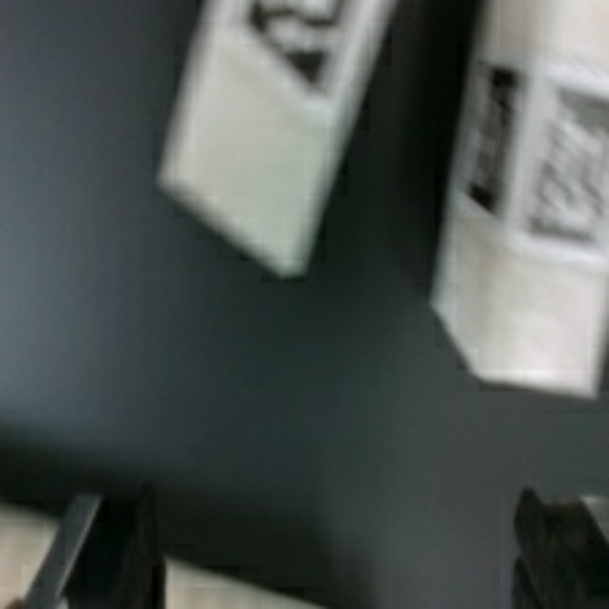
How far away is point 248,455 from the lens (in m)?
0.14

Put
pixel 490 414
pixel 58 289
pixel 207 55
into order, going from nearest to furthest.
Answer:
pixel 207 55, pixel 58 289, pixel 490 414

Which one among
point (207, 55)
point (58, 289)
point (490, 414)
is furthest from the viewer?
point (490, 414)

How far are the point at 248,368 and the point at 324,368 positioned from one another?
0.02 metres

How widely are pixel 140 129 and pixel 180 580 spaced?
3.15 inches

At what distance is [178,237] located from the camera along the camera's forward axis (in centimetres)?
12.1

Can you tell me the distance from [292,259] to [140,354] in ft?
0.19

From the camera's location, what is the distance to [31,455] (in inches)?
5.05

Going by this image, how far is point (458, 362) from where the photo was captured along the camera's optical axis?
0.450ft

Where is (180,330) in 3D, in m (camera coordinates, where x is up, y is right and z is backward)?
(-0.005, -0.038, -0.126)

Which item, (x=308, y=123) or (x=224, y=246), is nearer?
(x=308, y=123)

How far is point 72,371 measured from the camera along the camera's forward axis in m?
0.12

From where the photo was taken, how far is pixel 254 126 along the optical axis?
0.291ft

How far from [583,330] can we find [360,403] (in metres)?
0.06

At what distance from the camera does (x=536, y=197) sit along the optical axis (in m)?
0.10

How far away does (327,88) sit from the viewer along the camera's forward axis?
3.48 inches

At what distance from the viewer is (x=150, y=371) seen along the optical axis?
0.13 m

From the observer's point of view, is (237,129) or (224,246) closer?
(237,129)

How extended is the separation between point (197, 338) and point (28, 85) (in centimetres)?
5.7

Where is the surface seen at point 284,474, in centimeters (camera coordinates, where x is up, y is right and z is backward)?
(-3.2, -0.8, -13.8)

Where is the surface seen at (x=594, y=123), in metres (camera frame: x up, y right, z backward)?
(0.022, 0.062, -0.094)
